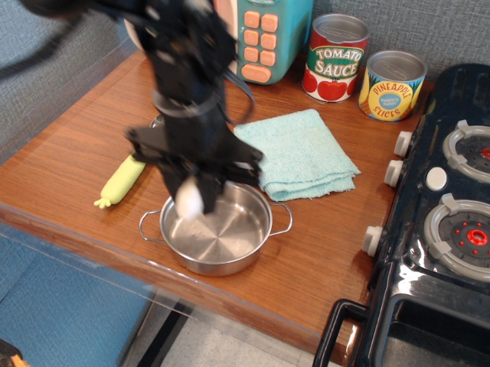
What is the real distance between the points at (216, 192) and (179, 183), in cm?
2.9
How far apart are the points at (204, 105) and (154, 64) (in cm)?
3.8
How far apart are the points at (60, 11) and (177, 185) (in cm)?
18.5
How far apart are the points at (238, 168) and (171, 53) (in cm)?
10.3
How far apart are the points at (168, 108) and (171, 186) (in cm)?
8.1
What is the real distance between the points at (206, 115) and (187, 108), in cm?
1.8
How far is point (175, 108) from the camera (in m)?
0.28
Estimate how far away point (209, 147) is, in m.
0.32
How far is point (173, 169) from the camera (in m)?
0.34
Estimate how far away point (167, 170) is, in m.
0.34
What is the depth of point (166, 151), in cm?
32.5
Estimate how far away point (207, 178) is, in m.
0.33
